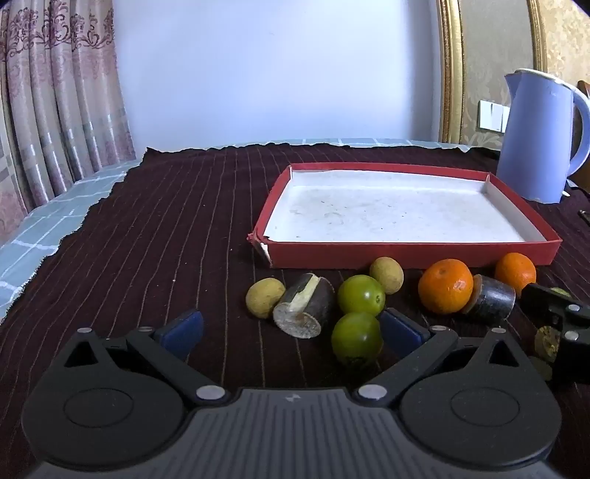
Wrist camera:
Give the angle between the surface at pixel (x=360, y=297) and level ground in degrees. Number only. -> 25
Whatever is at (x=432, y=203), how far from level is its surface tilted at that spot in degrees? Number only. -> 1
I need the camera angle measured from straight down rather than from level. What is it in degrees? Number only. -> 57
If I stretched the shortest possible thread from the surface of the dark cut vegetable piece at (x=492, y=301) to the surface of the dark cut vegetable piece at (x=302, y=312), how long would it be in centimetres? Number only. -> 9
